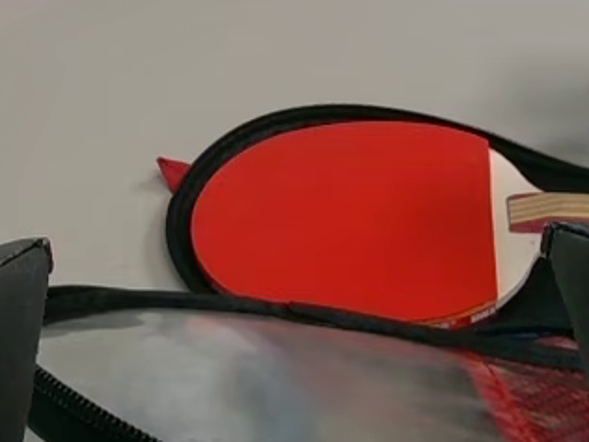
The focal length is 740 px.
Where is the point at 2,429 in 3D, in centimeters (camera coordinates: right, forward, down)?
(-3.2, 7.9, 2.3)

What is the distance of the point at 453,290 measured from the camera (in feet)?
0.987

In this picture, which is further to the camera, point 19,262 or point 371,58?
point 371,58

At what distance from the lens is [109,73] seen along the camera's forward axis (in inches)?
17.86

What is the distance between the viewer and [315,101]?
417 mm

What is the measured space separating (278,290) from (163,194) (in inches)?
3.63

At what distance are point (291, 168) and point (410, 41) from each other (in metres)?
0.154

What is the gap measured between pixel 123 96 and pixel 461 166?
0.667 ft

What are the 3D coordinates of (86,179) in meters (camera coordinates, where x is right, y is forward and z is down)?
(-0.108, 0.375, -0.021)

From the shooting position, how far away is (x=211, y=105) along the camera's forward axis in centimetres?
41.9

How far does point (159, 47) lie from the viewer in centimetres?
47.6

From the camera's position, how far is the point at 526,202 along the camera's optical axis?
0.324 m

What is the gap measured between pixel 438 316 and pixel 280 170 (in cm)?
11.1

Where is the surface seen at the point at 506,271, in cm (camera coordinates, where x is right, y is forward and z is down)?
(8.4, 30.5, 2.0)

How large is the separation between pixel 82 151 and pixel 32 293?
1.030 feet

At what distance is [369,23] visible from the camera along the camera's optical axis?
486 millimetres

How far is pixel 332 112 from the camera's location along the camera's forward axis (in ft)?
1.305

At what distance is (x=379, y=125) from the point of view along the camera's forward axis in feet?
1.256

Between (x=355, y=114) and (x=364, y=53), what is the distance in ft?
0.252

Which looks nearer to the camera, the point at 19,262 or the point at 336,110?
the point at 19,262
